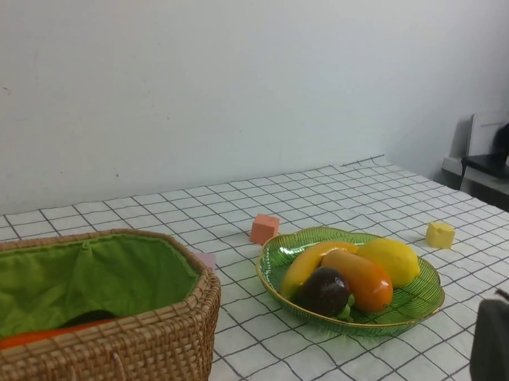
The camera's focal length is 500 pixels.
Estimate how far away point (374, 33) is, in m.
1.182
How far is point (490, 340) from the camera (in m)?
0.102
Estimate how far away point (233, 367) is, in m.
0.530
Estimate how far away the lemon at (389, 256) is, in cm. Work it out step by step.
Physical span ≈ 7.9 cm
Endpoints: (371, 240), (414, 278)
Apparent span = √((414 - 371)² + (278 - 240)²) = 57 px
Distance from the camera = focal length × physical span / apparent span = 500 × 7.9 / 57 = 69.3 cm
